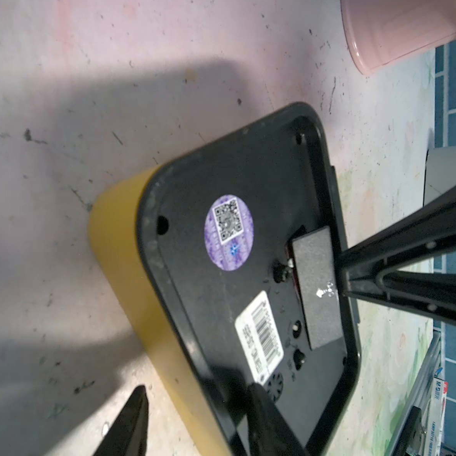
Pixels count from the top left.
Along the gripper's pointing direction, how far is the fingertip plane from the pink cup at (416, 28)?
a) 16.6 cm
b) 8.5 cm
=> a
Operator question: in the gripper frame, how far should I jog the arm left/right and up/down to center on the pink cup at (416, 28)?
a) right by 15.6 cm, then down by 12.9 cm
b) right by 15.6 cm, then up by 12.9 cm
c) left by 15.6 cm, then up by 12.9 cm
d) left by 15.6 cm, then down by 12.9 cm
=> b
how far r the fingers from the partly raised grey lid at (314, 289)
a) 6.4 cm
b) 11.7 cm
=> a
